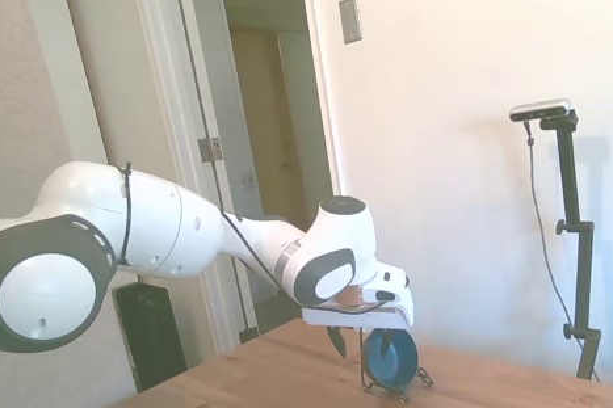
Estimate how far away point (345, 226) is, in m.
0.757
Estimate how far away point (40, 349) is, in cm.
41.0
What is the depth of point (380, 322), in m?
0.904
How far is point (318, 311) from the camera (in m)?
0.910
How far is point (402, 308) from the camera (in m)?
0.869
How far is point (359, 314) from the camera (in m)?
0.900
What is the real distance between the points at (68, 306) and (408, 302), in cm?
55.2
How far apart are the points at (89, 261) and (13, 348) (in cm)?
8.4
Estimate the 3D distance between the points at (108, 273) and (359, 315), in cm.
49.0
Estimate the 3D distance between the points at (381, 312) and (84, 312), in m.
0.529
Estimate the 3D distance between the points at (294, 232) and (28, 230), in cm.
41.0
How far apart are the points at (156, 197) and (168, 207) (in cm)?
1.5
